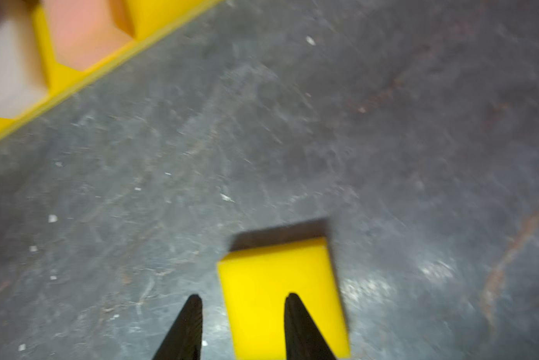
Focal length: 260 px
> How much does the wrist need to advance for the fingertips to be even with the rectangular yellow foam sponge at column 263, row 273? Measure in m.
about 0.075 metres
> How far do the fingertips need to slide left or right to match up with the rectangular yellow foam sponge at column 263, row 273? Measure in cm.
1.9 centimetres right
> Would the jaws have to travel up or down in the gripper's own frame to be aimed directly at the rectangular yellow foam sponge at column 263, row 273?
down
